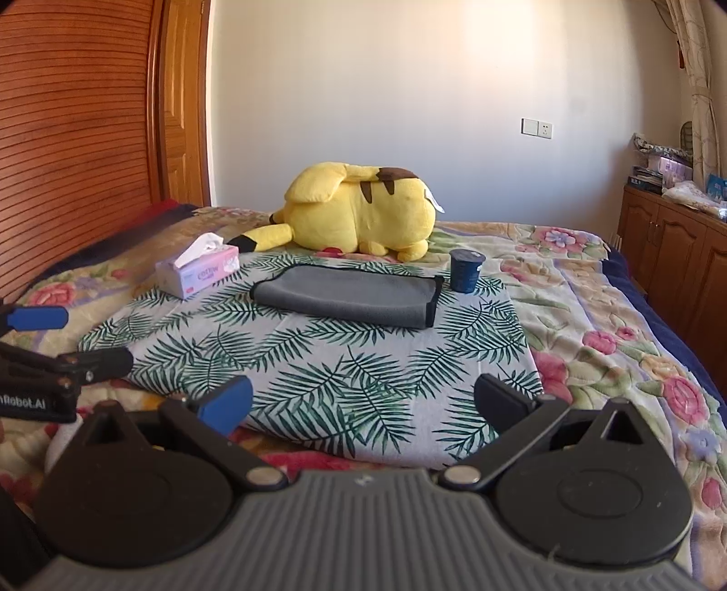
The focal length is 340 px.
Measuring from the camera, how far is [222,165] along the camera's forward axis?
6.181 ft

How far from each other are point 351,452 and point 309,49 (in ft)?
6.364

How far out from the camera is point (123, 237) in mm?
754

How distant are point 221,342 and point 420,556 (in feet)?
1.465

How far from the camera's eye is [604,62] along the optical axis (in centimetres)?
111.3

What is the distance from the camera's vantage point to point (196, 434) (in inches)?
2.65

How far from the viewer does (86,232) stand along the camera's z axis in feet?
2.232

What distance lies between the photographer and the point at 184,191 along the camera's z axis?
170.1 cm

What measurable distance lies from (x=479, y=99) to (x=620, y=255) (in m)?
1.071

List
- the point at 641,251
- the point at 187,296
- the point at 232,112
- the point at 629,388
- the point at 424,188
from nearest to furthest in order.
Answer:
the point at 629,388 → the point at 187,296 → the point at 424,188 → the point at 641,251 → the point at 232,112

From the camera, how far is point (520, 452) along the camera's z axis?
0.062m

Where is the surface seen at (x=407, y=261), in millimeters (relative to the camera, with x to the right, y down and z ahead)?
(100, -90, 806)

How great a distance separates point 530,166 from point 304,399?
1.685 m

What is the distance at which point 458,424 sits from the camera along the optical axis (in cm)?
31.5

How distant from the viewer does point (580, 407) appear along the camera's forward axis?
346 mm

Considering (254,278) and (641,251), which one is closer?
(254,278)

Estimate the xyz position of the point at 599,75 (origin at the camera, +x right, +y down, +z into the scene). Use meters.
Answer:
(1.243, -1.188, 1.159)

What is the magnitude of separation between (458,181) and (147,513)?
1.808m

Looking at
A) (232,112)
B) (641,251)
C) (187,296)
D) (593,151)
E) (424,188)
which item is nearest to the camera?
(187,296)

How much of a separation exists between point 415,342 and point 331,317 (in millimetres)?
132

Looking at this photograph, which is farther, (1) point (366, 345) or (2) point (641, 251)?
(2) point (641, 251)

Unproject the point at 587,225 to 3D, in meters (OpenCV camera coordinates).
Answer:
(1.230, -0.405, 1.547)

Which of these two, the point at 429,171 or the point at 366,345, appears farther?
the point at 429,171
